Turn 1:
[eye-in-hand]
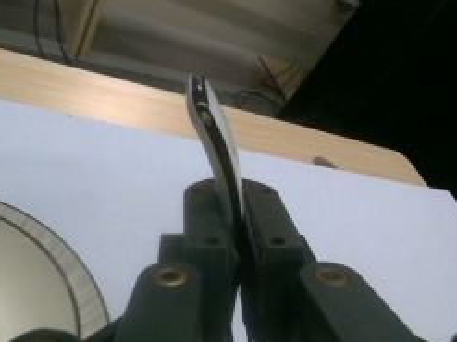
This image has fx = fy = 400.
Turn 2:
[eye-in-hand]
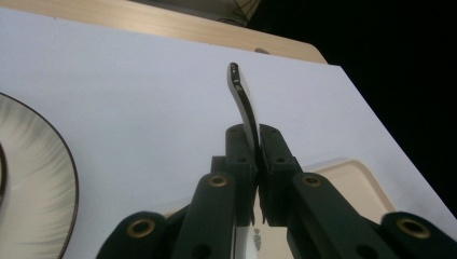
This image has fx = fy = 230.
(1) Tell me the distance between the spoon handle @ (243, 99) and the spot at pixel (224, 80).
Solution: ~25.8 centimeters
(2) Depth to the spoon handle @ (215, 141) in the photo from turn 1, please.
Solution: ~8.8 centimeters
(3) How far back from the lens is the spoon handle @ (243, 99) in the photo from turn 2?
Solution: ~8.7 centimeters
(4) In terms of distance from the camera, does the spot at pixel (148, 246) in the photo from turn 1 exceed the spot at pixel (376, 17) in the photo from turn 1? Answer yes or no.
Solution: no
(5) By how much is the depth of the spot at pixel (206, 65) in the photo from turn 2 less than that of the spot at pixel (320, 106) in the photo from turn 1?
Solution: 126.1 centimeters
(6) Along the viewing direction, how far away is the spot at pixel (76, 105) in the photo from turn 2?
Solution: ~21.2 centimeters
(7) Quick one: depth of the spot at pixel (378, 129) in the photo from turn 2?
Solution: ~51.1 centimeters
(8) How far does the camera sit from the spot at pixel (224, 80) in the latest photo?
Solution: ~33.7 centimeters
